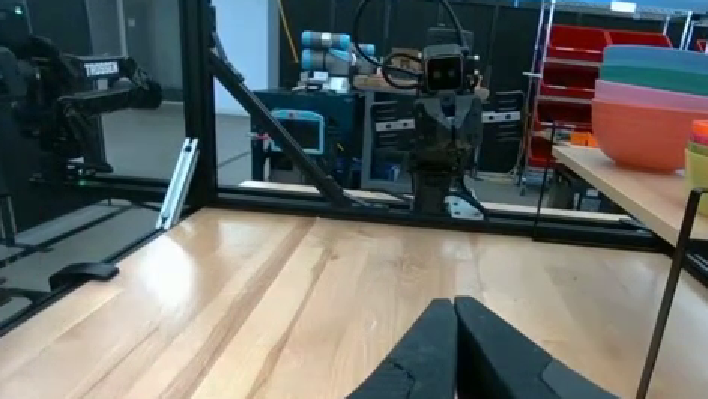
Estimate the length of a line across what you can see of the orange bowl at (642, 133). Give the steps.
Physical size ≈ 6.8 cm
Opposite edges: (655, 171), (662, 109)
Size in pixels = √((662 − 655)² + (171 − 109)²) = 62 px
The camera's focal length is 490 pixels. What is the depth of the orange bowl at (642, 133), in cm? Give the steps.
Distance = focal length × physical size / size in pixels = 490 × 6.8 / 62 = 53.7 cm
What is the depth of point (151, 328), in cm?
42.0
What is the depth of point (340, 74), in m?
2.682
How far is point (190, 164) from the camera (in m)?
0.699
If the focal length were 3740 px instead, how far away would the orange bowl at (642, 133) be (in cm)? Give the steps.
Distance = focal length × physical size / size in pixels = 3740 × 6.8 / 62 = 410.2 cm
